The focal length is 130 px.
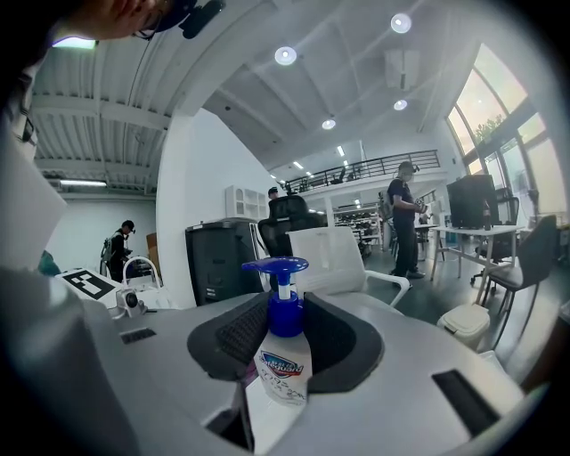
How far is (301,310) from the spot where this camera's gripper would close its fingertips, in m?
0.025

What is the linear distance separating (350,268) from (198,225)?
1204 millimetres

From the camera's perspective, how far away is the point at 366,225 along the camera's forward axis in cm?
550.0

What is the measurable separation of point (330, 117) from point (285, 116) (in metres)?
2.011

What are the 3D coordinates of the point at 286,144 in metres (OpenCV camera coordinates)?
(0.036, -4.171, 6.151)

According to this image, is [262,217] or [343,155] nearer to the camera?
[262,217]

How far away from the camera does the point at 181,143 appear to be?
42.59 inches

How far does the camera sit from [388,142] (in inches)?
174.54

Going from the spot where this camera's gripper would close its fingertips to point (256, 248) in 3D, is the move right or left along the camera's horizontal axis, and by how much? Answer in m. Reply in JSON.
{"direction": "left", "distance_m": 0.285}

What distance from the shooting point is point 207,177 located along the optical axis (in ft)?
7.391

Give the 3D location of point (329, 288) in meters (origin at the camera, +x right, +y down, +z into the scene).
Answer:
(0.272, 0.379, 0.782)

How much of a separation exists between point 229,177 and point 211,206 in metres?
0.822

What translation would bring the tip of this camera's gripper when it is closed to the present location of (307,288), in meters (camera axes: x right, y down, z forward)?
(0.134, 0.295, 0.625)

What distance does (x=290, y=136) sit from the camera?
580.2 cm

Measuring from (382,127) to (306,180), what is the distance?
14.424ft

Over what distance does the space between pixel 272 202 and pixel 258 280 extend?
0.779 metres

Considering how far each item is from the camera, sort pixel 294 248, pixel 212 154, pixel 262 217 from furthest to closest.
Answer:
1. pixel 262 217
2. pixel 212 154
3. pixel 294 248

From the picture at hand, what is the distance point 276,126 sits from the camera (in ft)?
17.435

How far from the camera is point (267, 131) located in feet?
18.038

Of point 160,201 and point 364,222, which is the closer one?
point 160,201

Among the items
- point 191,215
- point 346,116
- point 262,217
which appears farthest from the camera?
point 346,116

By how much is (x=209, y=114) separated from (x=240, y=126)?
3.417m

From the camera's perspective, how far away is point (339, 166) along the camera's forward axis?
19.842 ft

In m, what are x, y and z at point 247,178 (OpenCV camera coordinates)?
(-0.962, -1.230, 3.195)

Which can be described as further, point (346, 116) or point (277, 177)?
point (277, 177)

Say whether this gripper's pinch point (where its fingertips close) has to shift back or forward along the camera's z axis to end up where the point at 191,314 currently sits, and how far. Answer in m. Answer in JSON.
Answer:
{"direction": "back", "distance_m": 0.048}

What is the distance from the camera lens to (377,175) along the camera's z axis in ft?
16.297
